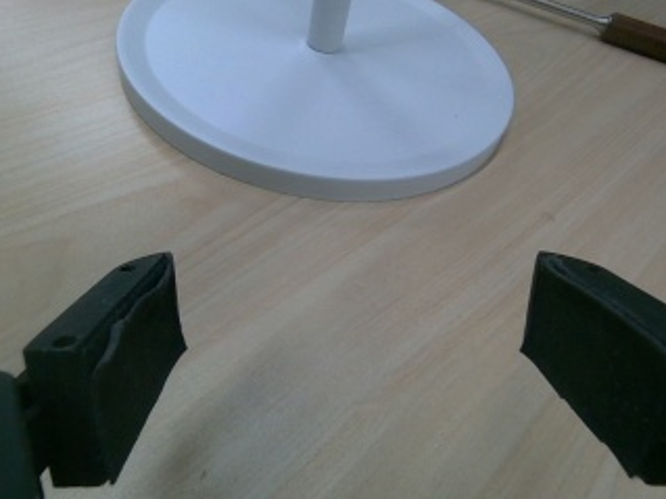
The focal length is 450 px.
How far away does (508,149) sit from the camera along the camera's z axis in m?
0.235

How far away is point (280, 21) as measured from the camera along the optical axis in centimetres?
24.7

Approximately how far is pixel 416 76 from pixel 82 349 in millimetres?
223

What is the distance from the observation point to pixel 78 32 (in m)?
0.228

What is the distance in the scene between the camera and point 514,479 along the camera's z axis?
135 millimetres

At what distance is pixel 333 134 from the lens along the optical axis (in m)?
0.199

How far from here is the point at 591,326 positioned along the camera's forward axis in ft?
0.263

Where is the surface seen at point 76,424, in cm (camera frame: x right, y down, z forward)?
(-3.7, 2.5, 6.3)

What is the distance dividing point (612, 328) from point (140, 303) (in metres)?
0.079

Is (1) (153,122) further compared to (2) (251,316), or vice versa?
(1) (153,122)

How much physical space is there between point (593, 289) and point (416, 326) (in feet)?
0.274

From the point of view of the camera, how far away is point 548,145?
0.244 m

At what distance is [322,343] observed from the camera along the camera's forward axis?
15.0 centimetres

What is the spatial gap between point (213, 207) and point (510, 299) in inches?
4.70

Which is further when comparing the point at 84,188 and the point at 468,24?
the point at 468,24

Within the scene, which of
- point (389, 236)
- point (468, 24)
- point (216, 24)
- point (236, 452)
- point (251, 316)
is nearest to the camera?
point (236, 452)

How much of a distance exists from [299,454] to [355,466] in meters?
0.016

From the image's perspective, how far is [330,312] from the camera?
158 mm

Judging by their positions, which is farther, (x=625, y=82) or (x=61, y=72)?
(x=625, y=82)

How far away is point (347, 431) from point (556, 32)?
0.329 meters

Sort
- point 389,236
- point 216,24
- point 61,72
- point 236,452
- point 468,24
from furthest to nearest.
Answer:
point 468,24, point 216,24, point 61,72, point 389,236, point 236,452

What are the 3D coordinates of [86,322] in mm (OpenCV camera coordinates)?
(-38, 11, 68)

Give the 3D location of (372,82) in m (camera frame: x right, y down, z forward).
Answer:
(0.020, -0.084, 0.229)
